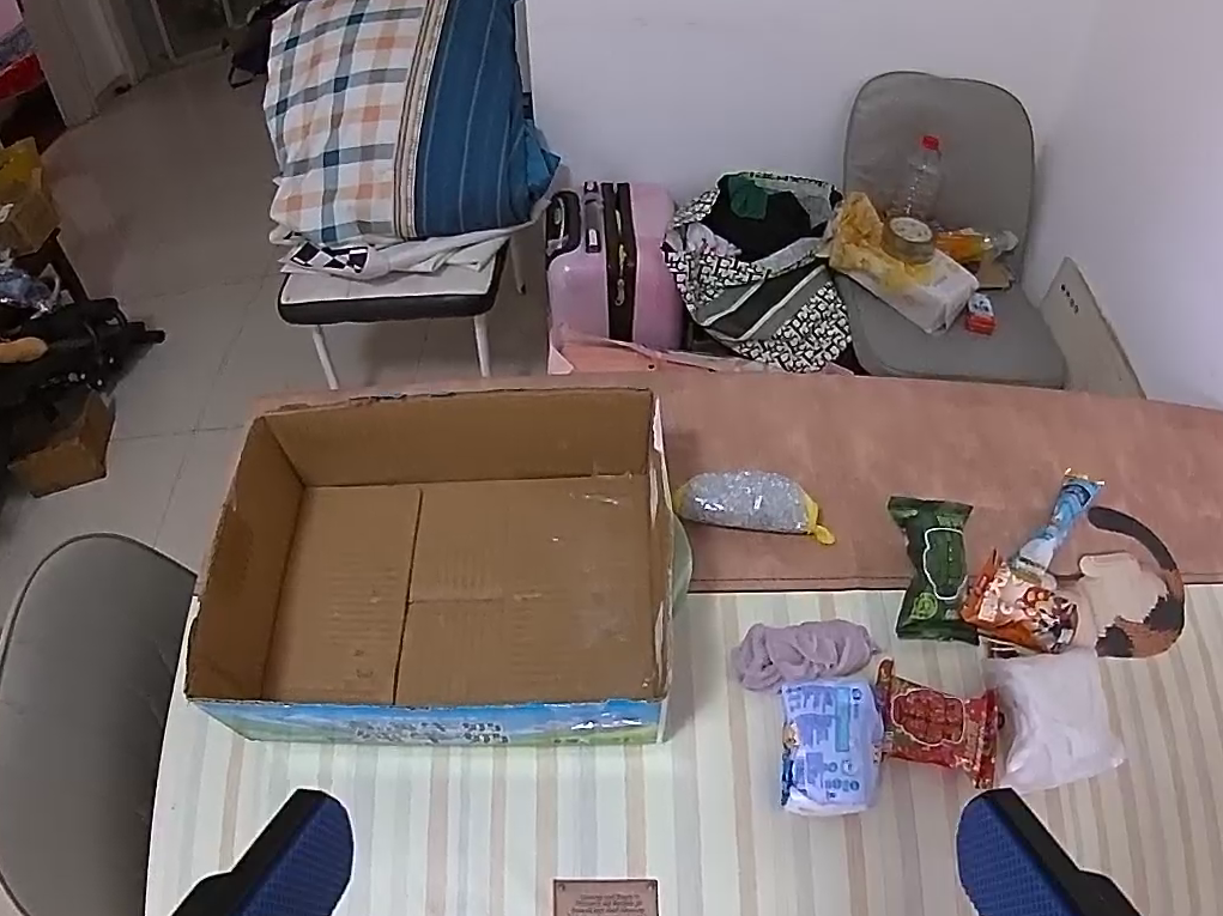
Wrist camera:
Prompt: In Hebrew reading order, which of the blue tube or the grey glitter pouch near x=745, y=502 would be read first?
Response: the blue tube

Prompt: Which of the blue tube or the blue-white pack could be slid left, as the camera sees it, without getting any closer to the other?
Response: the blue-white pack

